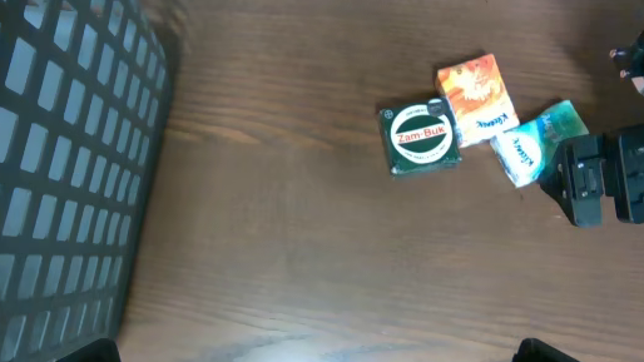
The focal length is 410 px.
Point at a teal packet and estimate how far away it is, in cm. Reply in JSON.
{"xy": [525, 147], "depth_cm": 35.6}
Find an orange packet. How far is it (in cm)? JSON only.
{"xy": [472, 88], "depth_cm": 37.1}
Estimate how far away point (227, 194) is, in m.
0.402
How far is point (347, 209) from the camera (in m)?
0.392
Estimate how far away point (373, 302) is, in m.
0.381
